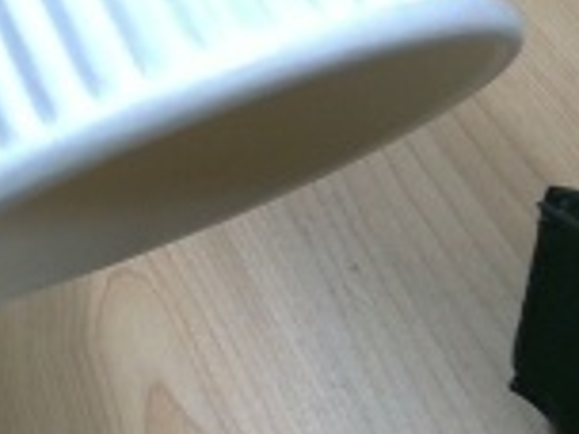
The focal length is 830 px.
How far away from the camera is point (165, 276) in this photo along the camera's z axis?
0.825ft

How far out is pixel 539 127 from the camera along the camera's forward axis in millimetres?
297

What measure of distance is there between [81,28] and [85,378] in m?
0.182

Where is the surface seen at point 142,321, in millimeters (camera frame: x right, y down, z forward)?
(-42, 30, 239)

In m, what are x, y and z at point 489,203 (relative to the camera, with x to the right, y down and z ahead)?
(0.058, -0.005, 0.274)

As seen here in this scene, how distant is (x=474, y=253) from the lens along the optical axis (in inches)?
10.25

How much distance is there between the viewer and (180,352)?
0.765 feet

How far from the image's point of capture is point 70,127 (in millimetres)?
58

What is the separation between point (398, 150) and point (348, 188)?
2.4 cm

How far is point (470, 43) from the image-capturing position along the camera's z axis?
0.075m

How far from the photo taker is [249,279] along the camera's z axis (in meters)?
0.252

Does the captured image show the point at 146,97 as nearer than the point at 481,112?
Yes

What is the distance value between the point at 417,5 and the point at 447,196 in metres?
0.212

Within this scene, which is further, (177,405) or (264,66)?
(177,405)

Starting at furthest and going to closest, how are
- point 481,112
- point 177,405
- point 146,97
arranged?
point 481,112 > point 177,405 > point 146,97

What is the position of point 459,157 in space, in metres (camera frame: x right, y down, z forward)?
(0.052, -0.020, 0.288)

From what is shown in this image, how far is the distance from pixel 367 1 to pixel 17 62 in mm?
27

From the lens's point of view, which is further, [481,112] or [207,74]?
[481,112]

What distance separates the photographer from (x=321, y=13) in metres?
0.063

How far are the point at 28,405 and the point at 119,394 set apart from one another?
0.99 inches

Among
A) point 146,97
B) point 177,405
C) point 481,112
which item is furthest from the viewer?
point 481,112

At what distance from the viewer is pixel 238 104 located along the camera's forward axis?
0.201 feet

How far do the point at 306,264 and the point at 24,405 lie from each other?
0.302 feet
